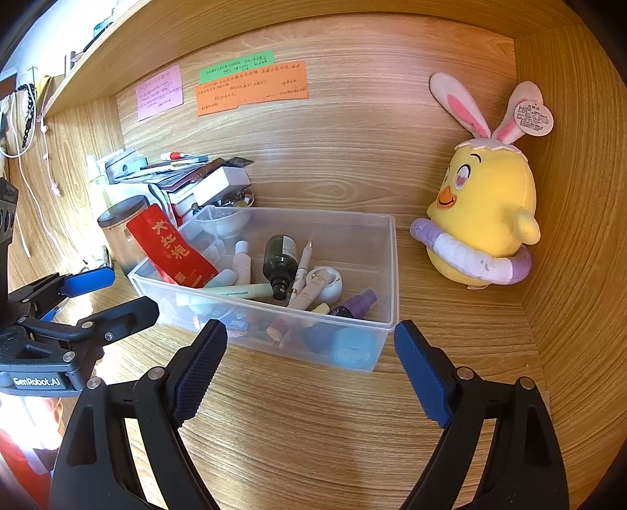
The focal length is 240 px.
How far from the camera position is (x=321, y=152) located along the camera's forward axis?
0.345 meters

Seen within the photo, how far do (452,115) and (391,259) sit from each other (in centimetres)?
23.2

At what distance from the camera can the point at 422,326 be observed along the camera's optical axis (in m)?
0.223

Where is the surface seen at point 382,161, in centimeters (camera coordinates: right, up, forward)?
(10.8, 14.7, 32.6)

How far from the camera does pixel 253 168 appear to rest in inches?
15.29

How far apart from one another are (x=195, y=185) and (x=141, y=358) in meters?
0.273

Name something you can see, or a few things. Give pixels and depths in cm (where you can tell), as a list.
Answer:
- red packet (173, 251): 25.1 cm
- clear plastic bin (386, 275)
- yellow chick plush (486, 220): 18.5 cm
- dark green bottle (280, 259): 26.2 cm

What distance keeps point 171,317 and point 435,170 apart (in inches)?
15.77

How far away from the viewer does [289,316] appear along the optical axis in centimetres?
16.2

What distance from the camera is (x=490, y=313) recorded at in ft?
0.720

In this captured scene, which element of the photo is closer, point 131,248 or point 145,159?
point 131,248

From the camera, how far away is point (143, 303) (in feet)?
0.371

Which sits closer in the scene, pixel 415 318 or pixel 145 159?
pixel 415 318

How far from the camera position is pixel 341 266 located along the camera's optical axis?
1.020 ft

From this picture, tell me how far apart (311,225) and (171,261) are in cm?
17.3

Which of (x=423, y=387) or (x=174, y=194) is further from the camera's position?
(x=174, y=194)

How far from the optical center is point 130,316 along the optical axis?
0.102 metres

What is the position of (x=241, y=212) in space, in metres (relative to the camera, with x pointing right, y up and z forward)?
(-0.089, 0.065, 0.310)
